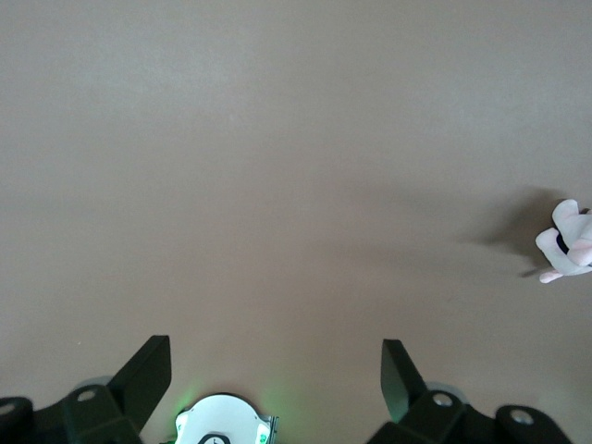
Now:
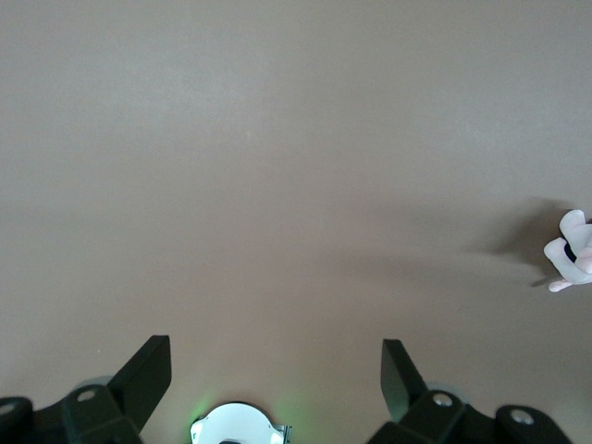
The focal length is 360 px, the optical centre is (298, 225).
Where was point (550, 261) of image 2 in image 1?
[542, 252]
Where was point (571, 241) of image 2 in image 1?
[563, 232]
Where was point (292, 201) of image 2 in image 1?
[278, 189]
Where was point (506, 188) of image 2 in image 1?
[499, 176]
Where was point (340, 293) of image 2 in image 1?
[328, 284]
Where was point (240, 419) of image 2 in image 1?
[226, 410]
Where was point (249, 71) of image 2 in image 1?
[231, 50]
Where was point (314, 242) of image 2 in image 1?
[301, 232]
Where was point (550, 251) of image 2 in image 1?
[542, 241]
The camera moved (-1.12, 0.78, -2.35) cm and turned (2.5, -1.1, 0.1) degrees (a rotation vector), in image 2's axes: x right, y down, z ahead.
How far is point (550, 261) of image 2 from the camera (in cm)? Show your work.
In image 1: (542, 252)
Lens distortion: small
Without the rotation = (542, 252) rotated by (-2.5, 1.1, -0.1) degrees = (553, 268)
Parallax in y = 268 − 261 = 7 px, too small to triangulate
Depth by eye ≈ 63.3 cm
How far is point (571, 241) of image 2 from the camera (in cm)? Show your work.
In image 1: (563, 232)
Lens distortion: small
Without the rotation = (563, 232) rotated by (-2.5, 1.1, -0.1) degrees = (574, 247)
Parallax in y = 247 − 241 = 6 px, too small to triangulate
Depth by eye ≈ 58.6 cm
